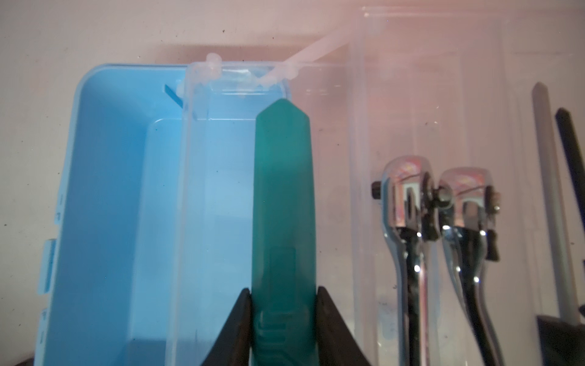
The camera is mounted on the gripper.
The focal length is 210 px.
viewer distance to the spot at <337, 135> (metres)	0.212
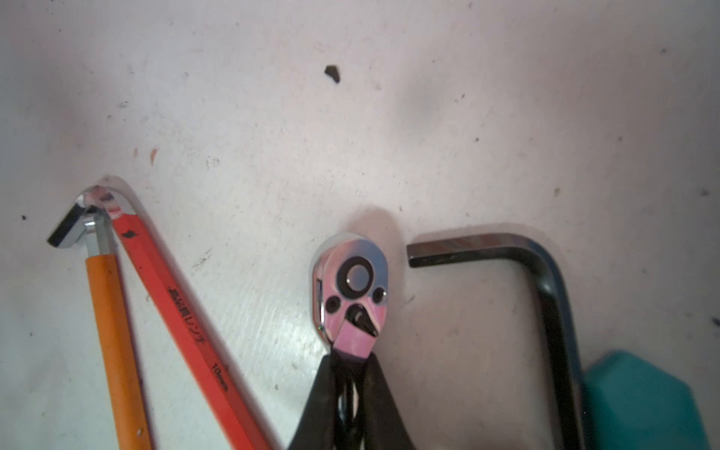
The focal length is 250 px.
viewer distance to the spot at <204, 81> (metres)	0.121
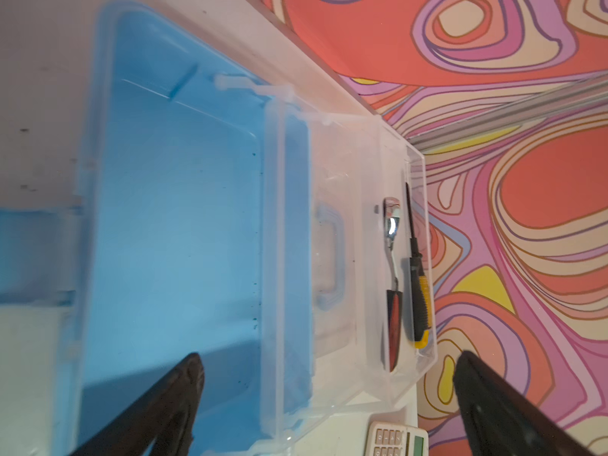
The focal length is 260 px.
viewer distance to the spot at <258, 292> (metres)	0.273
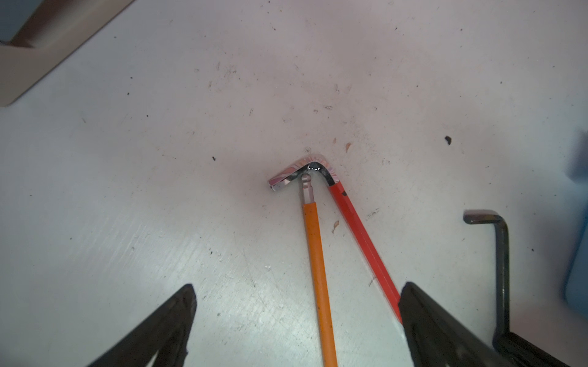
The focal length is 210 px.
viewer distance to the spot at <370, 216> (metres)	0.180
